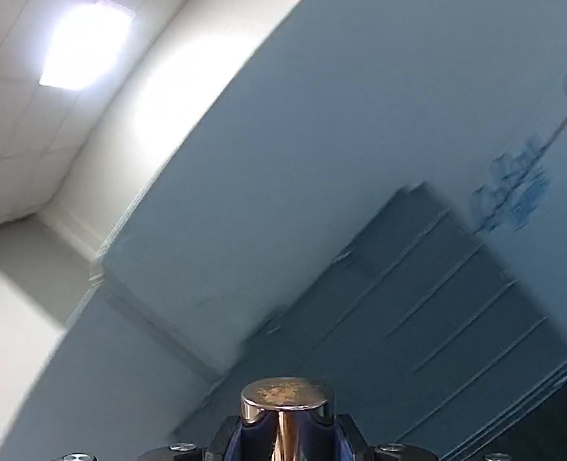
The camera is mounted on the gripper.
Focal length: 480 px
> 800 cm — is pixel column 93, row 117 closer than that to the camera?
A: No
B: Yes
B
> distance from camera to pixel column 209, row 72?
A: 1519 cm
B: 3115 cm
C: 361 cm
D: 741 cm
C
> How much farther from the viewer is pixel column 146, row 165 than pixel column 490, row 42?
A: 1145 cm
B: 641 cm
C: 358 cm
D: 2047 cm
C
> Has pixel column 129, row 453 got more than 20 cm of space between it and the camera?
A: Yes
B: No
A
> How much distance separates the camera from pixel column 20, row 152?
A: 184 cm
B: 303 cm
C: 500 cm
B
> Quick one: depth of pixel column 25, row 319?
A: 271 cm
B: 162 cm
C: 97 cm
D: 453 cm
A
